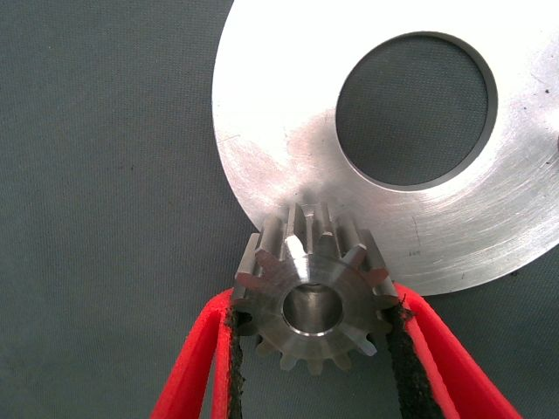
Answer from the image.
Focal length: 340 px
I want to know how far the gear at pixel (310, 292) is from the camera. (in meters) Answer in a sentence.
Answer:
The distance between the lens and the gear at pixel (310, 292) is 0.088 meters.
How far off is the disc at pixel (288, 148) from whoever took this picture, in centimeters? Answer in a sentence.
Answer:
Looking through the camera, the disc at pixel (288, 148) is about 11.7 centimeters away.
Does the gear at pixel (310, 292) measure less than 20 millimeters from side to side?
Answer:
No
